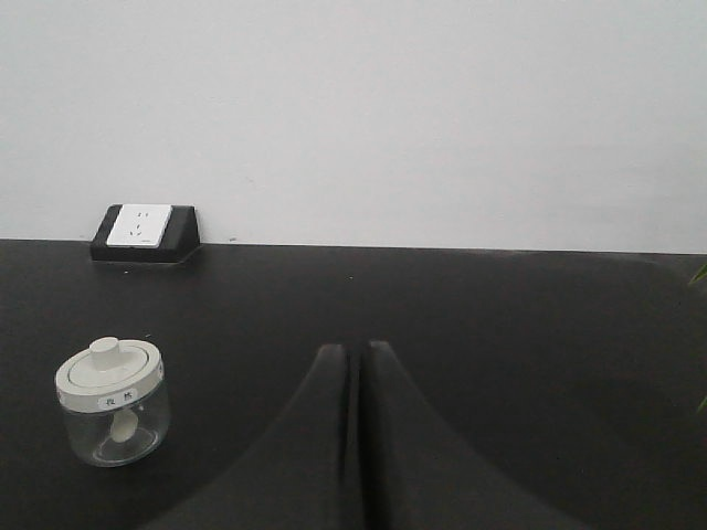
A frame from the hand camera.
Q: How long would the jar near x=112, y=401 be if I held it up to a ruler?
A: ~11 centimeters
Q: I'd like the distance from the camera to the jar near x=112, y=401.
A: ~42 centimeters
